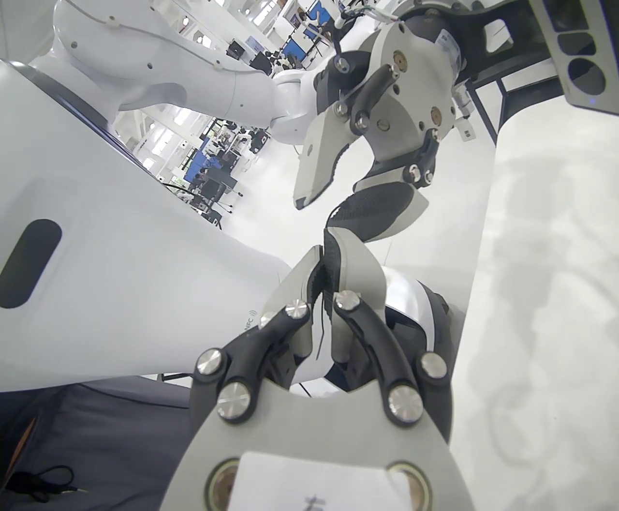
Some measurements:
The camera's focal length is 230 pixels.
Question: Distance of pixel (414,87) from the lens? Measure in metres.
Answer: 0.124 m

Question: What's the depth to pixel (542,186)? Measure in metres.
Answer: 0.290 m

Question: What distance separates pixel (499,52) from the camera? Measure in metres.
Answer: 0.134 m

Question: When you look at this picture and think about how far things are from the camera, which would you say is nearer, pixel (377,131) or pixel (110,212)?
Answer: pixel (377,131)

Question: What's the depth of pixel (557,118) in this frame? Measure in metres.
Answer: 0.307 m

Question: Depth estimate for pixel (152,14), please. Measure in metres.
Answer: 0.229 m

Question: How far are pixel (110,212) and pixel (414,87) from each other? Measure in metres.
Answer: 0.255 m

